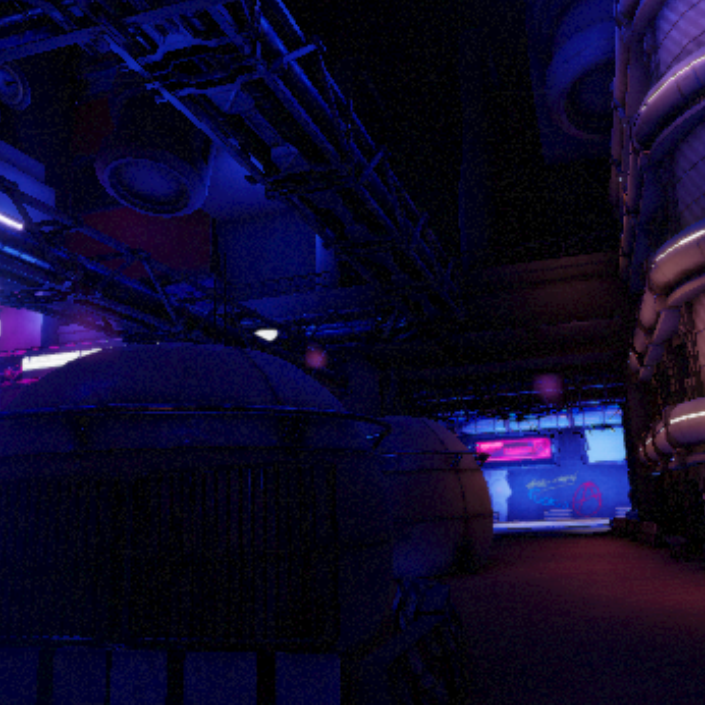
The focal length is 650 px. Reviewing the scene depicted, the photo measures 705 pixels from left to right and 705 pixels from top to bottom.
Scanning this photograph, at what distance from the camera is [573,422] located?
162 feet

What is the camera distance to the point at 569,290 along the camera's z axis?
34.5 meters

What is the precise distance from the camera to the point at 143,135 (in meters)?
35.8

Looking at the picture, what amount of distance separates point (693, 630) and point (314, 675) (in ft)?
24.4

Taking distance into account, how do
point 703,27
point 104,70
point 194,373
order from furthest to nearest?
point 104,70
point 703,27
point 194,373

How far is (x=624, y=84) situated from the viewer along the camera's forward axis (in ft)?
79.8

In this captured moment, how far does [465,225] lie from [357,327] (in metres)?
9.19

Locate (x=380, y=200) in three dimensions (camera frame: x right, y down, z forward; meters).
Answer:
(0.97, -4.73, 20.61)

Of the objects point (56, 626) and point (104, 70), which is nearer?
point (56, 626)

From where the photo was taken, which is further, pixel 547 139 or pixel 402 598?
pixel 547 139

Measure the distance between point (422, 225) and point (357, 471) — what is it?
16.2 meters

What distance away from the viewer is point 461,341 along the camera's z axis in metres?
33.1

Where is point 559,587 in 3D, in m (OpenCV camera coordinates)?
(5.21, 5.90, 15.68)

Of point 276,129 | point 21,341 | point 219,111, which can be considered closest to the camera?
point 219,111

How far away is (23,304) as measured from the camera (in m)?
20.1

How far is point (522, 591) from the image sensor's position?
15417mm

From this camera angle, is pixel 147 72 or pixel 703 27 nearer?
pixel 147 72

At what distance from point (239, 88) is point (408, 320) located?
18.8 m

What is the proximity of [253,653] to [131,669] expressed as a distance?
4.55 ft

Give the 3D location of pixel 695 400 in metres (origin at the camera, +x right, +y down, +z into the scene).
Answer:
(9.28, 1.30, 16.68)

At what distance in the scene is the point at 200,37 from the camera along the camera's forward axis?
40.8 ft

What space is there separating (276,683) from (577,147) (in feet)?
135

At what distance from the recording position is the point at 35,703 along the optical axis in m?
7.09
